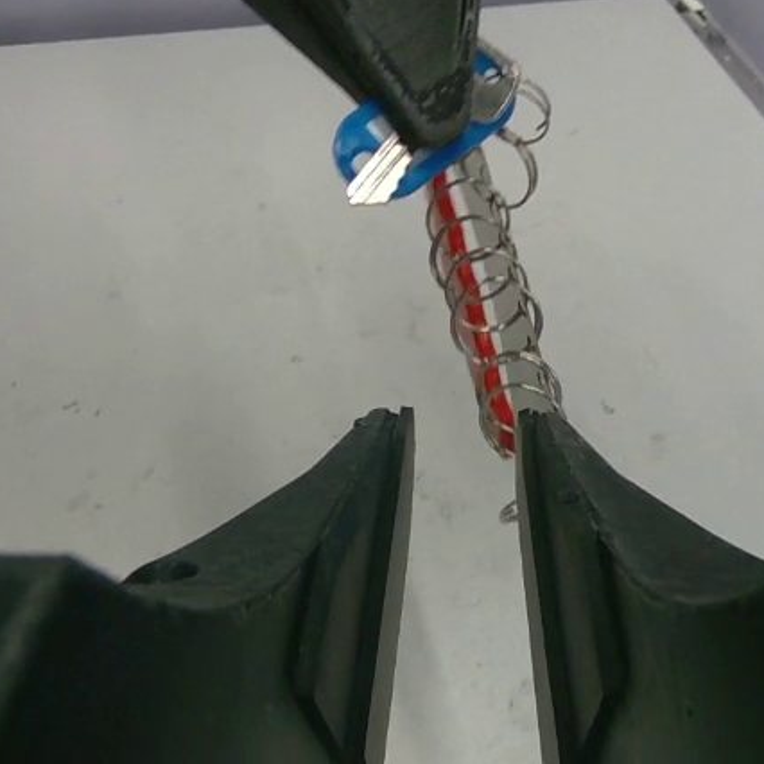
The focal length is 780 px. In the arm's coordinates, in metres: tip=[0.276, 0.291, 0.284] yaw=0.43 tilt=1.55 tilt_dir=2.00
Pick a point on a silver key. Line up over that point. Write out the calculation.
Silver key: pixel (375, 185)
Where the gripper would land: (391, 738)
Offset right in the picture ≈ -0.021 m
Offset up in the picture ≈ 0.048 m
Picture right, in the arm's axes = (cos(yaw), sin(yaw)) = (cos(0.43), sin(0.43)) = (0.909, 0.417)
Picture up, in the arm's axes = (-sin(yaw), cos(yaw)) = (-0.417, 0.909)
Move = offset right * picture right + offset up * picture up = -0.021 * (0.909, 0.417) + 0.048 * (-0.417, 0.909) = (-0.039, 0.035) m
New position = tip + move = (0.276, 0.291) + (-0.039, 0.035) = (0.237, 0.326) m
Length of the move = sqrt((-0.039)^2 + 0.035^2) = 0.052 m
Lined up before moving (within 0.02 m)? 0.052 >= 0.02, so no
